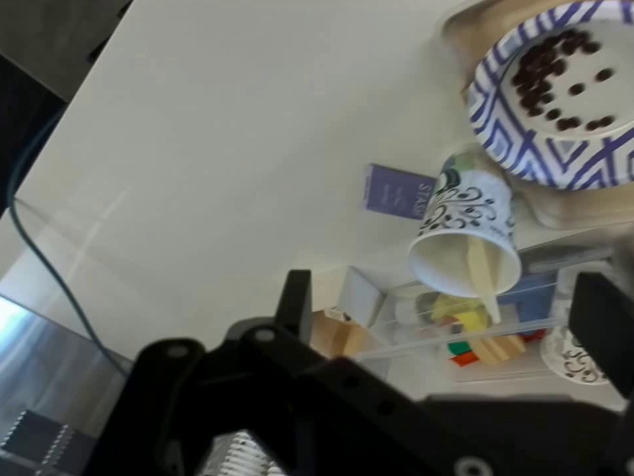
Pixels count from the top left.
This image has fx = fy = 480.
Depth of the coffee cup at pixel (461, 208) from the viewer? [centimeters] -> 36.8 centimeters.
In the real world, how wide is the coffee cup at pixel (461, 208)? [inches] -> 3.1 inches.
